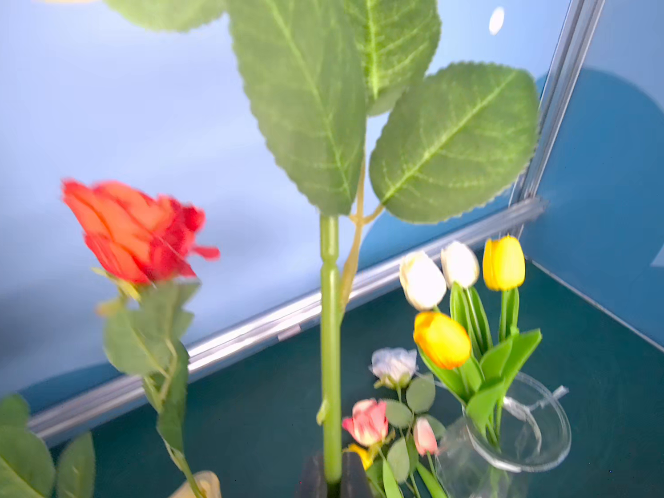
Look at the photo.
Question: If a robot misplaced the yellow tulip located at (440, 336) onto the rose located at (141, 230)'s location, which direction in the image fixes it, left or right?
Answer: right

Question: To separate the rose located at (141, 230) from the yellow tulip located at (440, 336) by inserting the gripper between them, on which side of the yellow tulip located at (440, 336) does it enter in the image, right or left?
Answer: left

